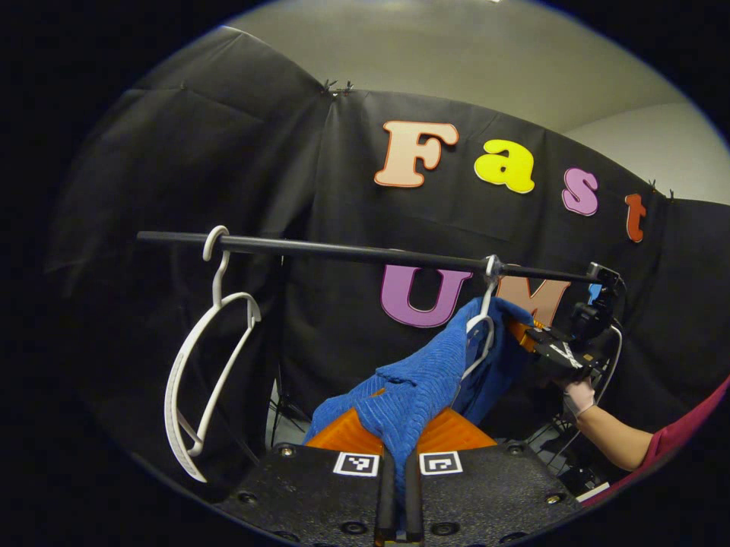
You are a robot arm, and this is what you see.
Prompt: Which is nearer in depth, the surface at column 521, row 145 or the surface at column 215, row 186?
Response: surface at column 215, row 186

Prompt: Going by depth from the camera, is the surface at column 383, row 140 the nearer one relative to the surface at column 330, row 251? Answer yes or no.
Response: no

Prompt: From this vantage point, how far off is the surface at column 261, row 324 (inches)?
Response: 29.7

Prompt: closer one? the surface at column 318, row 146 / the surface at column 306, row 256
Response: surface at column 306, row 256

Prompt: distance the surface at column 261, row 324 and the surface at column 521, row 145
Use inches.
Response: 45.5

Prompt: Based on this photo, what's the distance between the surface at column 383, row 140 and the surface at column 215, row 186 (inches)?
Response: 22.1

